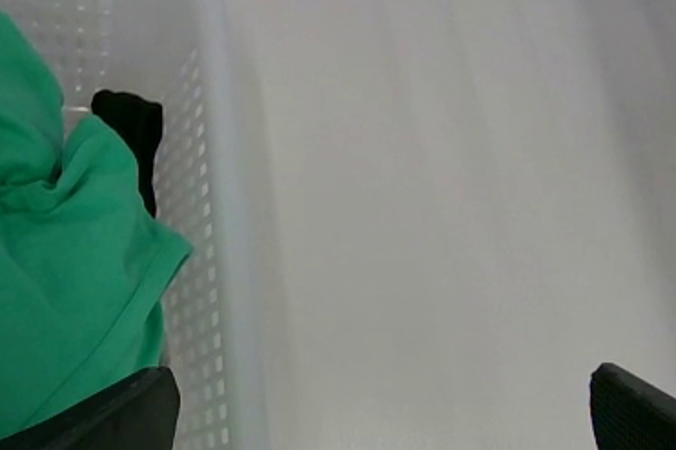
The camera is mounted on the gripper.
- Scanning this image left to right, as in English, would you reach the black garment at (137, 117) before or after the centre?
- Before.
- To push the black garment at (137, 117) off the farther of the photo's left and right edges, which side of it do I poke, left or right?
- Left.
